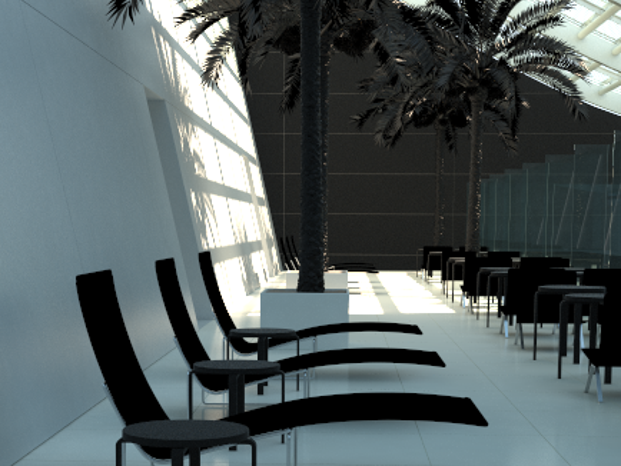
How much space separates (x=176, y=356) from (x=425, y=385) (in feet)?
11.0

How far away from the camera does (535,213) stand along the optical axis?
82.8 ft

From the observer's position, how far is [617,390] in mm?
10699

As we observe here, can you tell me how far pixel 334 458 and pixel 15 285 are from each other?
2401mm

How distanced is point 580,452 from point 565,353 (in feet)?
19.3

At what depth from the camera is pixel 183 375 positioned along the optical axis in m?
11.6

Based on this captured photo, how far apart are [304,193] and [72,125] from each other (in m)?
3.96

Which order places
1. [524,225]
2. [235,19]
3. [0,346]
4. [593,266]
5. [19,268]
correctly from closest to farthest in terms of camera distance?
[0,346] < [19,268] < [593,266] < [524,225] < [235,19]

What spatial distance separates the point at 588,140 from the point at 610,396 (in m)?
29.6

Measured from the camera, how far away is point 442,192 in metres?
36.0

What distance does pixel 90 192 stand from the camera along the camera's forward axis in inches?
448

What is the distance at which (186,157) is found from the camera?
1964 centimetres

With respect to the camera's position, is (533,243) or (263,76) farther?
(263,76)

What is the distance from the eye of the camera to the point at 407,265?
39.2 metres

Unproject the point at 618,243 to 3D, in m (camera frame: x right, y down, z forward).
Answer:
(4.07, 0.17, 16.74)

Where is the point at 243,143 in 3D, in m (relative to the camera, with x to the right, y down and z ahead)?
(-1.79, -2.34, 33.90)

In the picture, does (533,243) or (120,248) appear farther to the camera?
(533,243)

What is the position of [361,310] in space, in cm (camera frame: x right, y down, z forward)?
(84, 130, 2066)

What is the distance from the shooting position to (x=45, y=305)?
8764 millimetres

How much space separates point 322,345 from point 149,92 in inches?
204

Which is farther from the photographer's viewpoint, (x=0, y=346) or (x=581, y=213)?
(x=581, y=213)

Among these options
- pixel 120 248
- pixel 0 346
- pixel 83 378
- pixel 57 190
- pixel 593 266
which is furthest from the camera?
pixel 593 266

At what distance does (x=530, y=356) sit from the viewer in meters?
13.5
